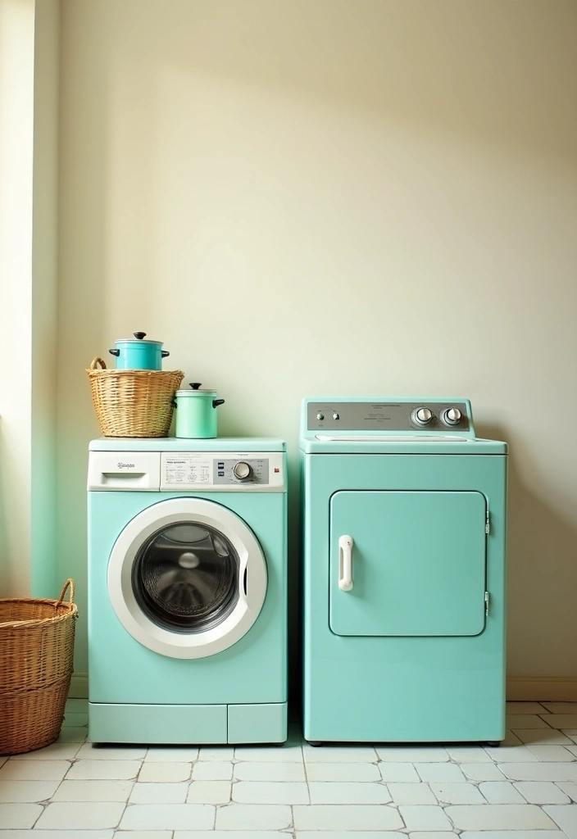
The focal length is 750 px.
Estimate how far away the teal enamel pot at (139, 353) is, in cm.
243.6
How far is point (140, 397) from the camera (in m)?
2.37
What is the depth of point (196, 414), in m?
2.38
